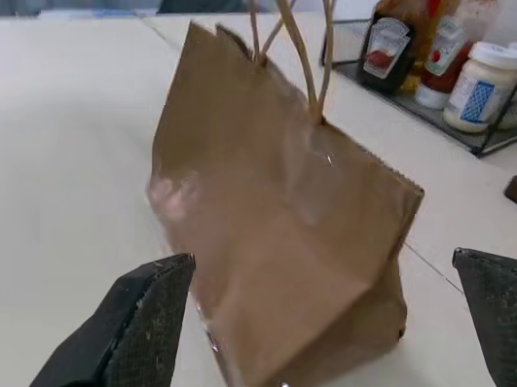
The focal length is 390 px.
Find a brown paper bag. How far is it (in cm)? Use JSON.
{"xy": [293, 220], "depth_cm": 19.7}
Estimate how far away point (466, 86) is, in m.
0.49
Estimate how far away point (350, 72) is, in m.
0.63
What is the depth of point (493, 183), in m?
0.43
